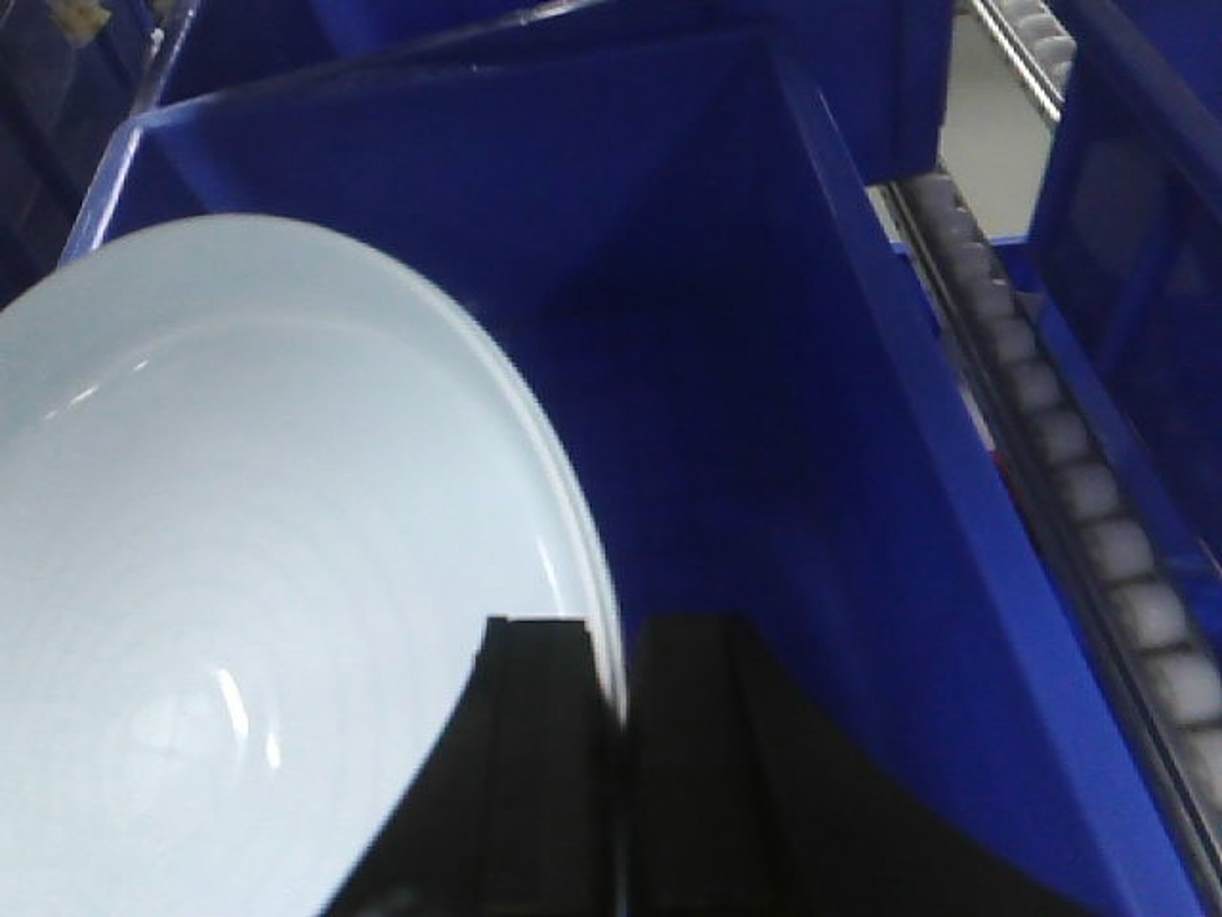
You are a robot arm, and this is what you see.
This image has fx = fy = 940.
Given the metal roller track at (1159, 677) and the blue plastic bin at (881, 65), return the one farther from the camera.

the blue plastic bin

